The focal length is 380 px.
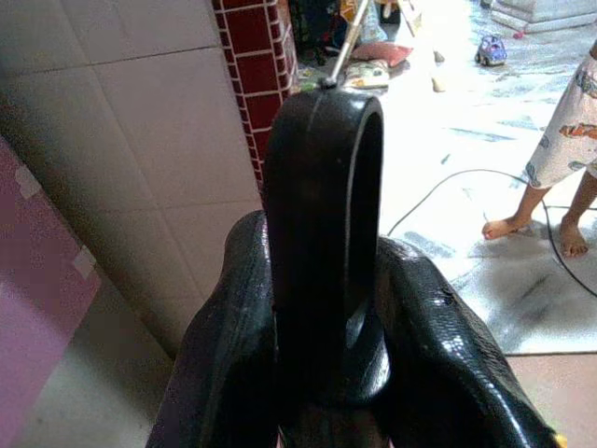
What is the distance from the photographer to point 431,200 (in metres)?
1.337

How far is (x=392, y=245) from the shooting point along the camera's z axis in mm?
76

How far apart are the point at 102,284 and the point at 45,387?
0.177m

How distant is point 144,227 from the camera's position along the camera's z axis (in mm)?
679

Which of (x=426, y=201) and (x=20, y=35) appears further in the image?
(x=426, y=201)

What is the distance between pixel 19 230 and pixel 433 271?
545 mm

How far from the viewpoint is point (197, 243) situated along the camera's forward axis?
0.698 metres

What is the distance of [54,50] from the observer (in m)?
0.476

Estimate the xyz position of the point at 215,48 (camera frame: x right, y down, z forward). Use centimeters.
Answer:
(-10.4, -21.3, 45.7)

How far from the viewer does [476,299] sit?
1000mm

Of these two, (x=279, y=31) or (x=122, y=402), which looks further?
(x=122, y=402)

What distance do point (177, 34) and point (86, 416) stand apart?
531mm

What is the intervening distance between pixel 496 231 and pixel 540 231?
13.1 centimetres

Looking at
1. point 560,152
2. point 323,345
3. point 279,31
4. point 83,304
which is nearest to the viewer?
point 323,345

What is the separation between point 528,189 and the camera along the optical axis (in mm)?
1069

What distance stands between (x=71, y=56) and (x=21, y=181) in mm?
173

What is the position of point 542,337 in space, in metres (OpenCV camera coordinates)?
(0.575, 0.271, 0.897)

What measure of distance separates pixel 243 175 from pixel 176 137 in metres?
0.111

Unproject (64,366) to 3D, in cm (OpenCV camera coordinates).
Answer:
(-31.7, 19.1, 50.4)

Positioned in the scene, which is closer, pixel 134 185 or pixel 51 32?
pixel 51 32

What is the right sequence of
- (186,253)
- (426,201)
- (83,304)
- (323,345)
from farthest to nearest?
1. (426,201)
2. (186,253)
3. (83,304)
4. (323,345)

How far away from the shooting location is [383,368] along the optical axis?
0.064 m

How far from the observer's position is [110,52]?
47.1cm
